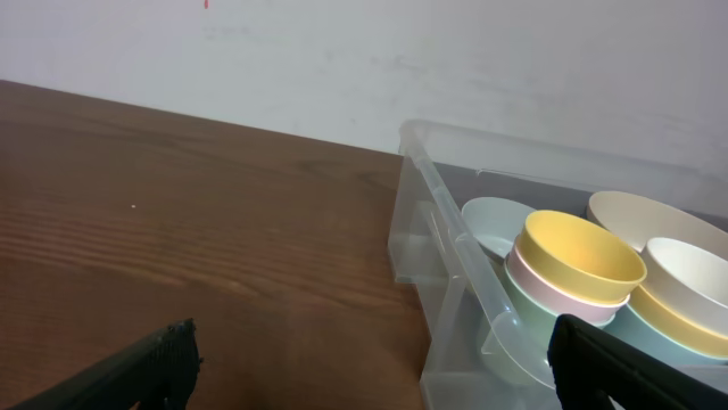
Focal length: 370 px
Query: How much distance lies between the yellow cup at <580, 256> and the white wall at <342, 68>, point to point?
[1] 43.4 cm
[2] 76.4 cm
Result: 1
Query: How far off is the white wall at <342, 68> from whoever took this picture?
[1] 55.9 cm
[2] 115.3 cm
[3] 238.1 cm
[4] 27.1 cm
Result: 1
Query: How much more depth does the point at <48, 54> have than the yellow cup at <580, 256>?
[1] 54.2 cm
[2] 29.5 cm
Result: 2
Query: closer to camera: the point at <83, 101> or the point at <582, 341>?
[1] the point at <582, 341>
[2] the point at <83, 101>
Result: 1
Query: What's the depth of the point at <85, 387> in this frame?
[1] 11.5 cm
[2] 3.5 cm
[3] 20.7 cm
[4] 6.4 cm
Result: 4
